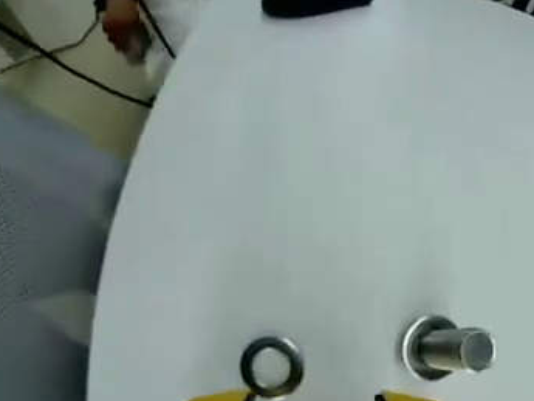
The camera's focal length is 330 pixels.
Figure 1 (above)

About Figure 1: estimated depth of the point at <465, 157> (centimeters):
20
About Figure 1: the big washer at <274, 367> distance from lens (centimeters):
16
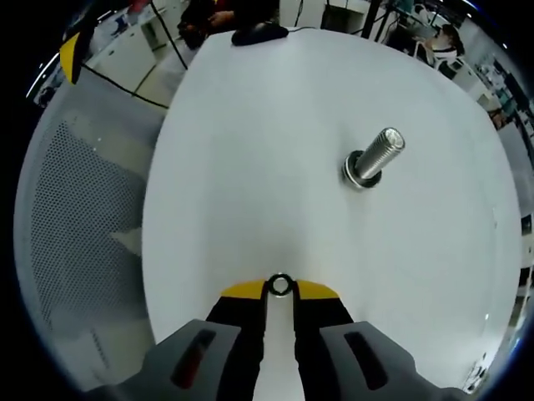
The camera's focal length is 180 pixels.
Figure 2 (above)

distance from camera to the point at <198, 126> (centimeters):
17
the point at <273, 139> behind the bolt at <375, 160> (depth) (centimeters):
6
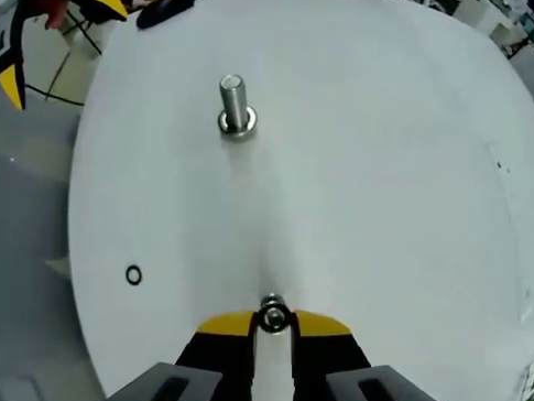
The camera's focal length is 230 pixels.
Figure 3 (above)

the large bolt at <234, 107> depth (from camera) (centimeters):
17
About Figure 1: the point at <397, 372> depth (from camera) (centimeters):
15
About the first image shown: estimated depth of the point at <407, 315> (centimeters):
16
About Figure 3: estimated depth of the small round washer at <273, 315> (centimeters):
12
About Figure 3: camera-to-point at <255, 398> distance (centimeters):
15
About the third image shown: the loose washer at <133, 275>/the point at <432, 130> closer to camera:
loose washer at <133, 275>
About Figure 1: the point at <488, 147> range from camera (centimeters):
20
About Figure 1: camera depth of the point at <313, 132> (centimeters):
22
